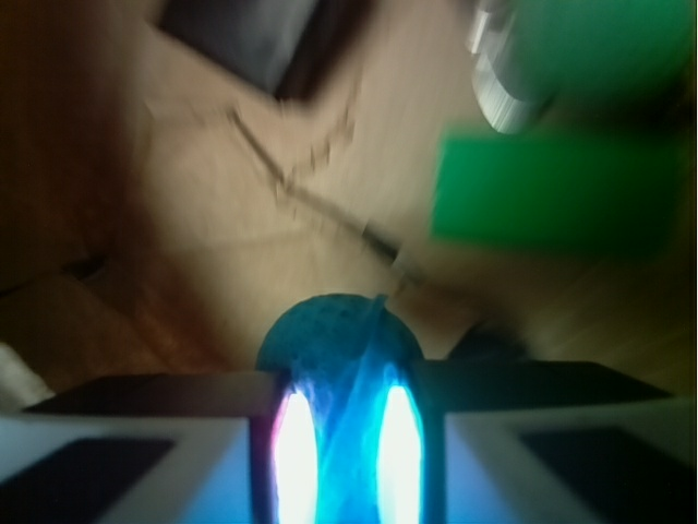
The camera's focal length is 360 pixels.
Prompt: What's the depth to the spot at pixel 454,37? Round it.
Response: approximately 4 in

